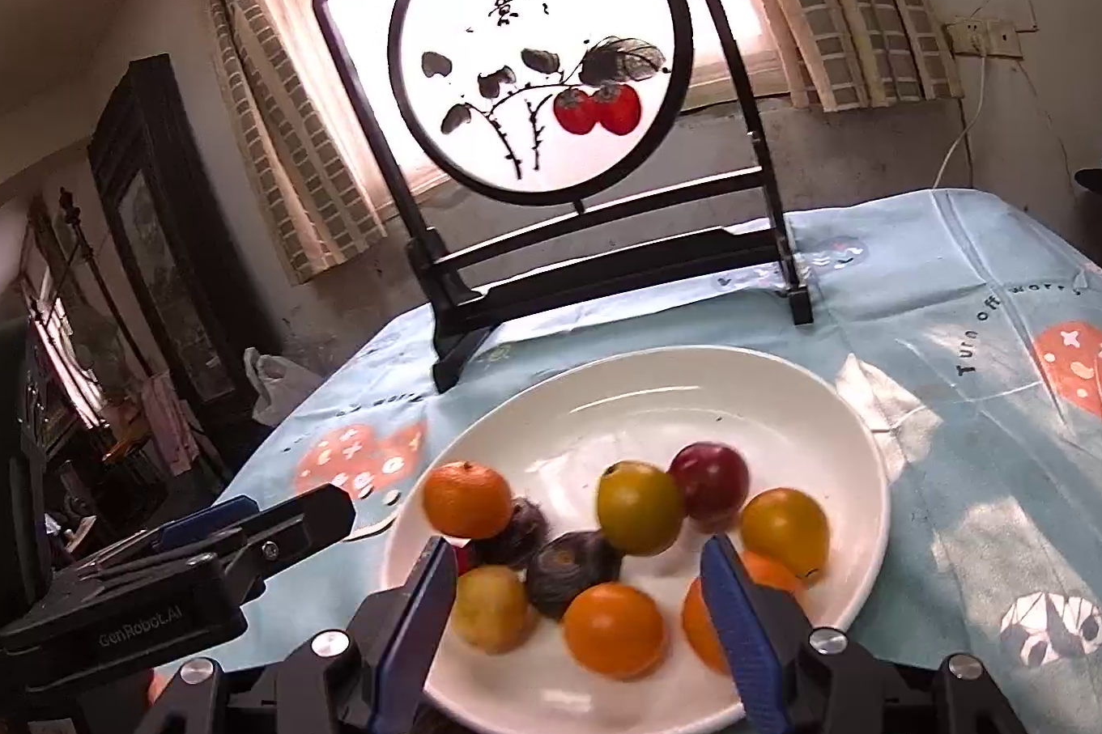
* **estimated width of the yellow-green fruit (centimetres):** 3.8
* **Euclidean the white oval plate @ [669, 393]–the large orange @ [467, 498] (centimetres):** 15.2
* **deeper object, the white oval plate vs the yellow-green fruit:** white oval plate
